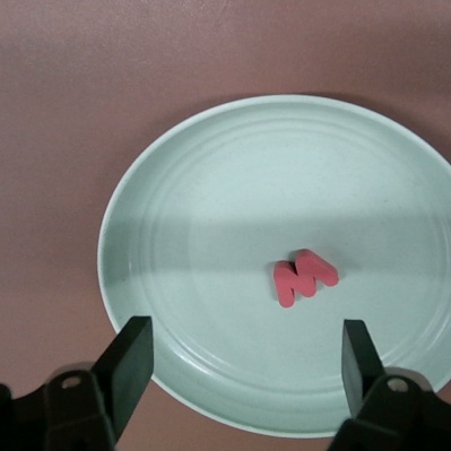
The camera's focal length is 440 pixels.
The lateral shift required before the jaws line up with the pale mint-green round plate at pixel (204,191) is 27 mm to the left.
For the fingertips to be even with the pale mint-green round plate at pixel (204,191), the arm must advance 74 mm.
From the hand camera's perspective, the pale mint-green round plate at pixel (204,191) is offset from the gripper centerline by 52 mm up.
